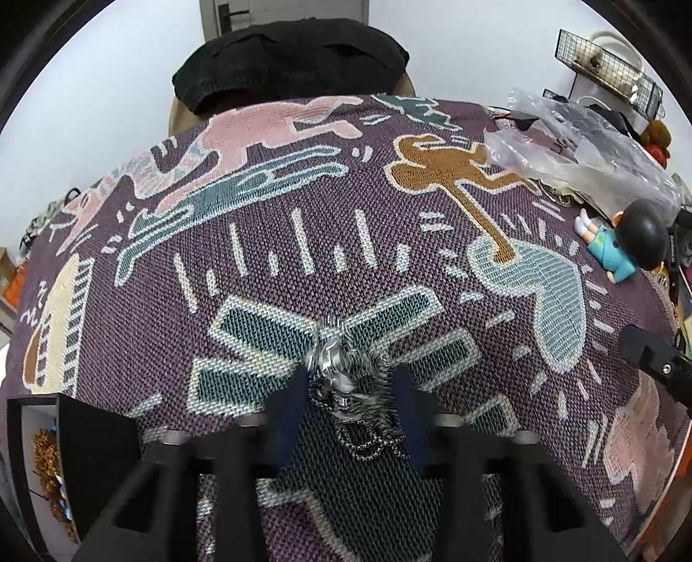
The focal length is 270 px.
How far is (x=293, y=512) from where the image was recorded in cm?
9.2

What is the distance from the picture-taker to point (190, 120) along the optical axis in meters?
0.34

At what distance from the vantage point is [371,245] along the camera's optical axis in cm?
17.0

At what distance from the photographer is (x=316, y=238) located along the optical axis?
0.17 metres

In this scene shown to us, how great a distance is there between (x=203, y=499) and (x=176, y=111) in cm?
57.8

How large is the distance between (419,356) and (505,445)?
7.2 centimetres

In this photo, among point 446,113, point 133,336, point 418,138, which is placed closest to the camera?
point 133,336

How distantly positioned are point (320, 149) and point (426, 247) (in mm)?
157

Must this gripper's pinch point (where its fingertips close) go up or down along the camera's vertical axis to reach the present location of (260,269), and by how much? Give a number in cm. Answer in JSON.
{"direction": "up", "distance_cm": 5.4}

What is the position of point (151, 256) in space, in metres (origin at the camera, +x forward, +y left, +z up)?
(0.169, 0.159, 0.036)

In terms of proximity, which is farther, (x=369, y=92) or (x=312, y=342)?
(x=369, y=92)

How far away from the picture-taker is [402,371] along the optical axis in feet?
0.37

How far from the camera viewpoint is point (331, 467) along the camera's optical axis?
10.4cm

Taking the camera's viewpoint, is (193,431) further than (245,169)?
No

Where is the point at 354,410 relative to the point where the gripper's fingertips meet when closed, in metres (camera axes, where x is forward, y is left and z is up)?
(-0.014, -0.003, -0.016)

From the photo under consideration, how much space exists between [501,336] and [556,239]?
0.13m

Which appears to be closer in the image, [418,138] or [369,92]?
[418,138]

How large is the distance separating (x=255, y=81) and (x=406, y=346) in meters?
0.51

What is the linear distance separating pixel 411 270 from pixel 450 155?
0.17m

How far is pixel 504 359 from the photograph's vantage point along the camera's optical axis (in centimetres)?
13.0

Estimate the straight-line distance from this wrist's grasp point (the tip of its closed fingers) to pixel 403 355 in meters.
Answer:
0.03

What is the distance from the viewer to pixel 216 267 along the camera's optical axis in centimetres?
16.2

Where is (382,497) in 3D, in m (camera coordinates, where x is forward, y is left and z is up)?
(0.096, -0.016, -0.090)

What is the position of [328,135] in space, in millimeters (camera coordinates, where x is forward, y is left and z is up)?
(256, 22, 184)

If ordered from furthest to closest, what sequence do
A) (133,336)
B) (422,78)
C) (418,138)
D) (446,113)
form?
(422,78) > (446,113) > (418,138) > (133,336)

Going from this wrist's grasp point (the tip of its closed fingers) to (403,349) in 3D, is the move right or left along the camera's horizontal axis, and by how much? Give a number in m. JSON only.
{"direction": "right", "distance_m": 0.029}

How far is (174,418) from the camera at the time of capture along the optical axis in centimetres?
11.1
